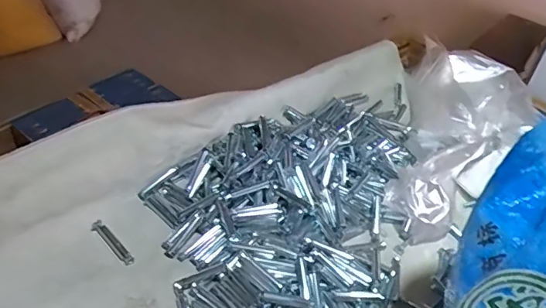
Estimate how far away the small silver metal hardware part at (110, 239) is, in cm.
49.0
